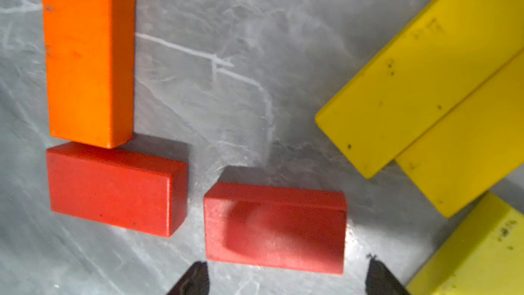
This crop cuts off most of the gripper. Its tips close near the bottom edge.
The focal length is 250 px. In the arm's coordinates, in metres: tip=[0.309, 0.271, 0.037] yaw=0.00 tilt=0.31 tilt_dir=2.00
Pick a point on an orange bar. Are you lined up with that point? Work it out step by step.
Orange bar: pixel (88, 27)
Going straight down, the gripper lands at: (281, 264)
Error right in the picture ≈ -0.075 m
Error up in the picture ≈ 0.087 m
Picture right, in the arm's axes = (cos(yaw), sin(yaw)) = (cos(0.00), sin(0.00)) = (1.000, 0.000)
Picture up, in the arm's axes = (-sin(yaw), cos(yaw)) = (0.000, 1.000)
Move = error right · picture right + error up · picture up = -0.075 · (1.000, 0.000) + 0.087 · (0.000, 1.000) = (-0.075, 0.087) m
New position = tip + move = (0.309, 0.271) + (-0.075, 0.087) = (0.234, 0.358) m
Distance to move = √((-0.075)² + 0.087²) = 0.115 m
Lined up (within 0.02 m)? 0.115 ≥ 0.02, so no
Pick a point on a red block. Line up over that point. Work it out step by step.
Red block: pixel (112, 188)
Going straight down, the gripper lands at: (281, 264)
Error right in the picture ≈ -0.075 m
Error up in the picture ≈ 0.025 m
Picture right, in the arm's axes = (cos(yaw), sin(yaw)) = (cos(0.00), sin(0.00)) = (1.000, 0.000)
Picture up, in the arm's axes = (-sin(yaw), cos(yaw)) = (0.000, 1.000)
Move = error right · picture right + error up · picture up = -0.075 · (1.000, 0.000) + 0.025 · (0.000, 1.000) = (-0.075, 0.025) m
New position = tip + move = (0.309, 0.271) + (-0.075, 0.025) = (0.234, 0.296) m
Distance to move = √((-0.075)² + 0.025²) = 0.079 m
Lined up before moving (within 0.02 m)? 0.079 ≥ 0.02, so no
